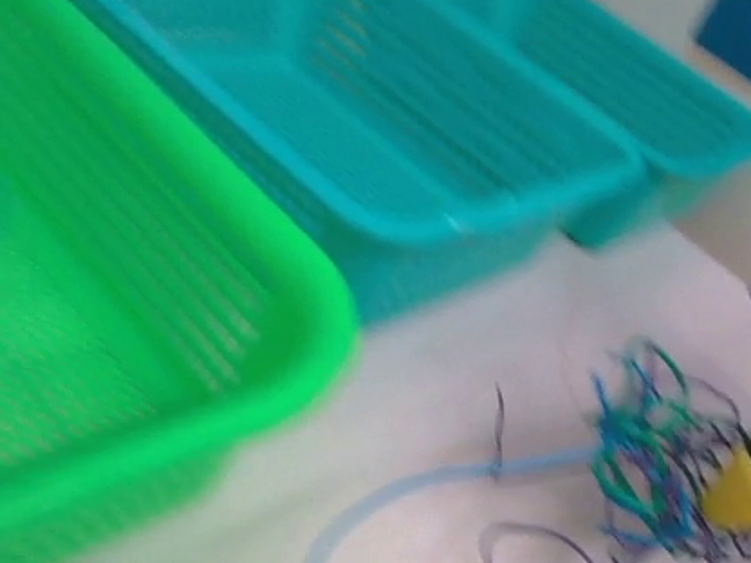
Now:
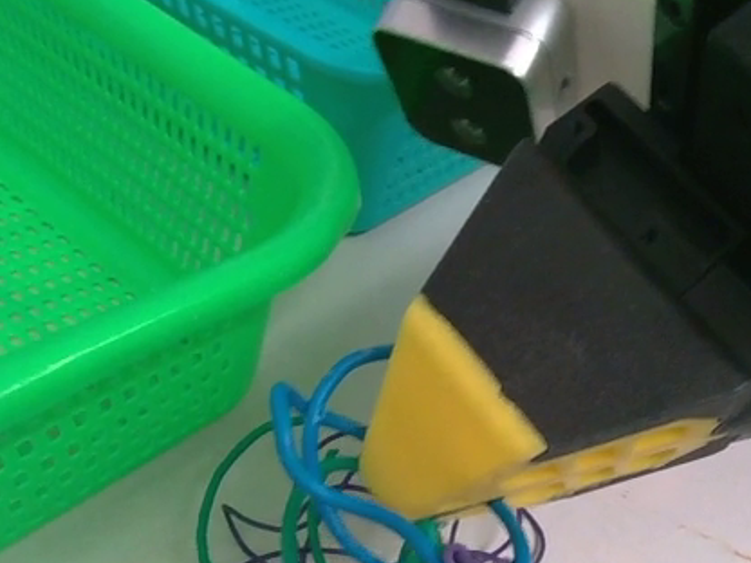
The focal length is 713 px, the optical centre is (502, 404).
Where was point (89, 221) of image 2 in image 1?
[99, 294]
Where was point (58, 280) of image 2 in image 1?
[59, 348]
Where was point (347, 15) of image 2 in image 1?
[368, 130]
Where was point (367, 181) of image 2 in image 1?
[360, 308]
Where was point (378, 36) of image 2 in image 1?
moved
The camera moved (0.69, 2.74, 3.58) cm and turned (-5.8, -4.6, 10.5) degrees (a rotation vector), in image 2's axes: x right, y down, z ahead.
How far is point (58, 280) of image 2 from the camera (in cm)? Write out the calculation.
Match in image 1: (59, 348)
Lens distortion: small
Corrected for the turn = (59, 348) rotated by (5.8, 4.6, -10.5) degrees = (123, 353)
Shift in y = 353 − 280 = 73 px
Pixels from centre = 353 − 404 = -51 px
Depth = (focal length × move down − pixels from centre × move ahead) ÷ shift = (713 × 2.74 − (-51) × 3.58) ÷ 73 = (1953.62 − (-182.58)) ÷ 73 = 2136.2 ÷ 73 = 29.3 cm
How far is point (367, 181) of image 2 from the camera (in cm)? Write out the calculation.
Match in image 1: (360, 308)
Lens distortion: small
Corrected for the turn = (360, 308) rotated by (5.8, 4.6, -10.5) degrees = (395, 258)
Shift in y = 258 − 181 = 77 px
Pixels from centre = 258 − 404 = -146 px
Depth = (focal length × move down − pixels from centre × move ahead) ÷ shift = (713 × 2.74 − (-146) × 3.58) ÷ 77 = (1953.62 − (-522.68)) ÷ 77 = 2476.3 ÷ 77 = 32.2 cm
